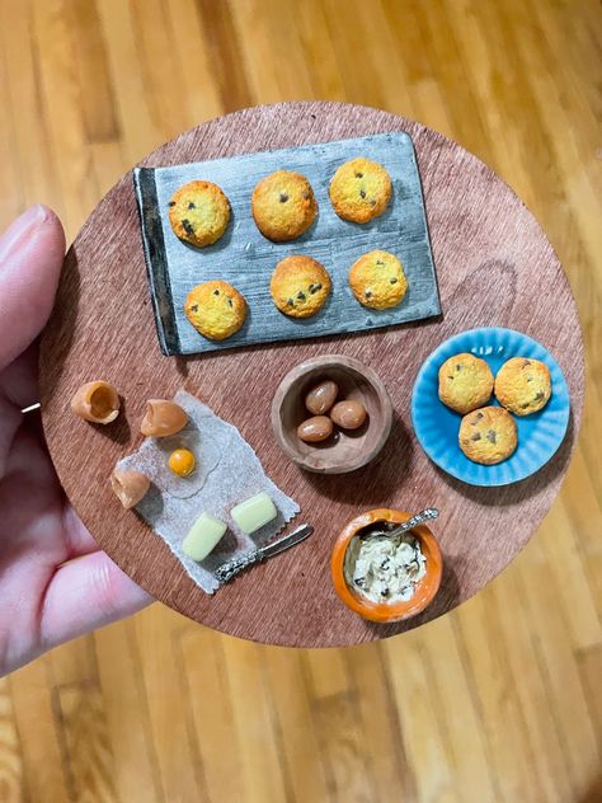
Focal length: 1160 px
the miniature baking tray @ (263, 254) real-world length (centimetres) = 4.8
object width the orange ceramic bowl @ (387, 607) (centimetres) = 1.8
width (the blue scalloped plate @ (447, 421)) (centimetres) = 2.6
the miniature knife @ (263, 553) end-to-end length (centimetres) = 1.8
est. distance the wooden bowl @ (342, 440) to the miniature baking tray @ (263, 254) (centimetres) = 3.4
estimated width of the miniature knife @ (263, 553) (centimetres) = 0.2
the wooden bowl @ (342, 440) width estimate (centimetres) = 2.0
